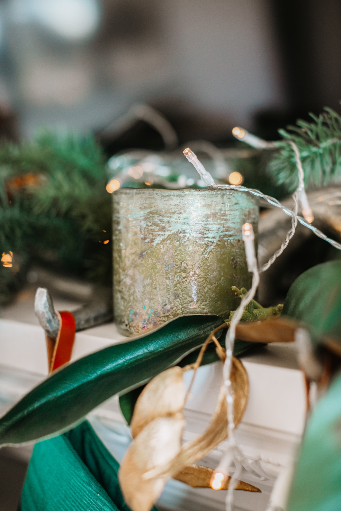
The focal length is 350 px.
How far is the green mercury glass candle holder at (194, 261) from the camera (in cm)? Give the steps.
Opposite edges: (146, 187), (146, 332)
Physical size ≈ 11.1 cm
Size in the image = 332 − 187 = 145 px
Distance = focal length × physical size / size in the image = 350 × 11.1 / 145 = 26.8 cm
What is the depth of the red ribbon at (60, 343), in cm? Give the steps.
Opposite edges: (62, 311), (50, 372)
Physical size ≈ 5.6 cm
Size in the image = √((62 − 50)² + (372 − 311)²) = 62 px
Distance = focal length × physical size / size in the image = 350 × 5.6 / 62 = 31.6 cm
